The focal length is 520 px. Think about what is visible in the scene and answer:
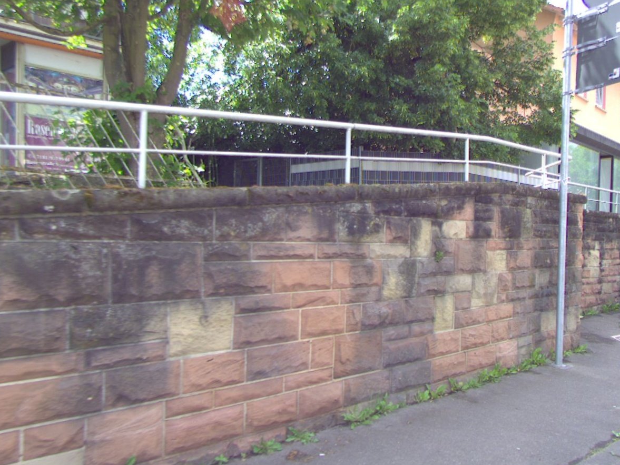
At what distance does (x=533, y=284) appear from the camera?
5.43m

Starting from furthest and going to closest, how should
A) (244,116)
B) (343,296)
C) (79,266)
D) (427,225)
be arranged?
(427,225)
(343,296)
(244,116)
(79,266)

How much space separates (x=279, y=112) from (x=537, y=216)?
131 inches

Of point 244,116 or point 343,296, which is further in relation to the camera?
point 343,296

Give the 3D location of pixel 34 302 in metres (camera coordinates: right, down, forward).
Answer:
(-1.25, 0.31, 2.42)

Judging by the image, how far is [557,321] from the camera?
577 cm

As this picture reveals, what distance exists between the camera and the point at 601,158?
56.3ft

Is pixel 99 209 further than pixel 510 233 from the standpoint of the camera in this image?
No

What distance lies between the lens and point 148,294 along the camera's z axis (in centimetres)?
276

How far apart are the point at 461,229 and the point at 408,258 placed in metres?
0.74

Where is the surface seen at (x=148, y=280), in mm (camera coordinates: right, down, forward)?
(-841, 244, 2756)

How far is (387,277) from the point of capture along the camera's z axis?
13.0 feet

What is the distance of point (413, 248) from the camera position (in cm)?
416

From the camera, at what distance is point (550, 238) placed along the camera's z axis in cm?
565

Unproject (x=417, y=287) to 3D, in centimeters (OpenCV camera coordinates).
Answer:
(87, 43, 419)

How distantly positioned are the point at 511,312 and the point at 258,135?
825 cm

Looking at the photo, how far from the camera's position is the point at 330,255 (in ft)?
11.8

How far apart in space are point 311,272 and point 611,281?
8.83m

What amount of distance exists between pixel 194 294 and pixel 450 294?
2447mm

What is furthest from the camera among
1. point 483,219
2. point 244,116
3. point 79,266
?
point 483,219

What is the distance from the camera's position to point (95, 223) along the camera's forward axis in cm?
263

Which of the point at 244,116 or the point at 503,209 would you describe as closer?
the point at 244,116

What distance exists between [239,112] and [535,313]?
3.87 meters
